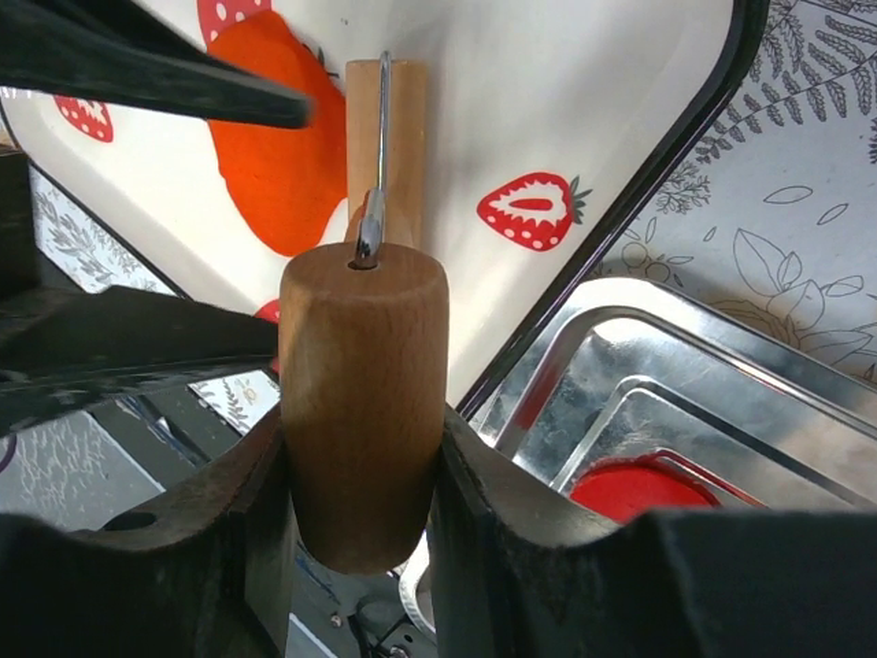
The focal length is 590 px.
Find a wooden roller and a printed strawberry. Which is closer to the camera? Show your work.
Wooden roller: at (366, 315), depth ≈ 9.2 cm
Printed strawberry: at (532, 209), depth ≈ 23.0 cm
Compare the depths: 9.2 < 23.0
Closer to the camera: wooden roller
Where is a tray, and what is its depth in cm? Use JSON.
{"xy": [580, 88], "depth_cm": 20.5}
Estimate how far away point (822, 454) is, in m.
0.208
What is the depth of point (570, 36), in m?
0.200
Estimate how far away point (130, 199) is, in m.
0.363
